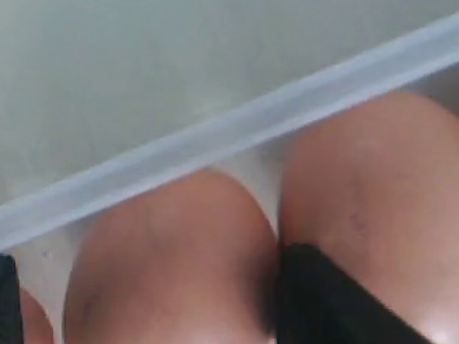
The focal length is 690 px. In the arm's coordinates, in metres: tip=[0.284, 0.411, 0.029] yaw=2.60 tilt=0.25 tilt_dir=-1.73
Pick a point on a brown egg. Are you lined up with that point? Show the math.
Brown egg: pixel (167, 332)
Spot straight below the gripper: (148, 303)
Error right in the image ≈ 0.003 m
Error up in the image ≈ -0.004 m
Image right, in the arm's axes = (cos(yaw), sin(yaw)) = (cos(2.60), sin(2.60)) = (-0.857, 0.516)
Image up, in the arm's axes = (-sin(yaw), cos(yaw)) = (-0.516, -0.857)
Move = error right × image right + error up × image up = 0.003 × (-0.857, 0.516) + (-0.004) × (-0.516, -0.857) = (-0.001, 0.005) m
Target = tip + move = (0.284, 0.411) + (-0.001, 0.005) = (0.283, 0.416) m
Length of the move = √((-0.001)² + 0.005²) = 0.005 m
Lined up (within 0.02 m)? 0.005 < 0.02, so yes
